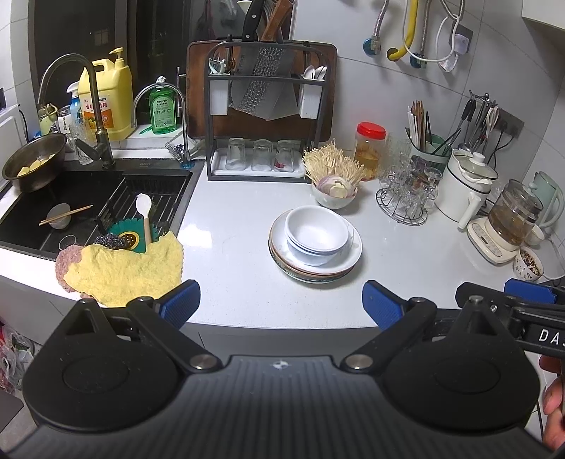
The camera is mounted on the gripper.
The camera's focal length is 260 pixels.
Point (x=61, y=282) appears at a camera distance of 394 mm.
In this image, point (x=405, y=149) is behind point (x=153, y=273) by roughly 287 mm.
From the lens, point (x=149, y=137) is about 815 mm away.
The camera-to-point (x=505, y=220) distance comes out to 570 mm.
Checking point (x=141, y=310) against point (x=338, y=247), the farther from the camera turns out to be point (x=338, y=247).
